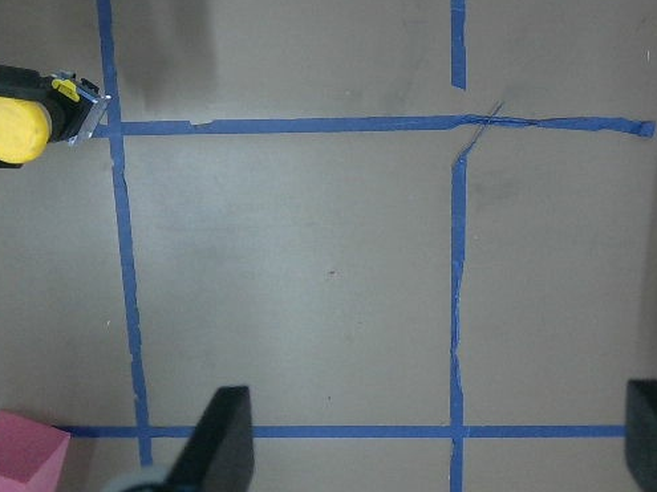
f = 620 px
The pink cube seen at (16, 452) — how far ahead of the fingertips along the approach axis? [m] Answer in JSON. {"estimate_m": 0.259}
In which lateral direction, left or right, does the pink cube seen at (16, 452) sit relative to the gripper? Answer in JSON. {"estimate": "left"}
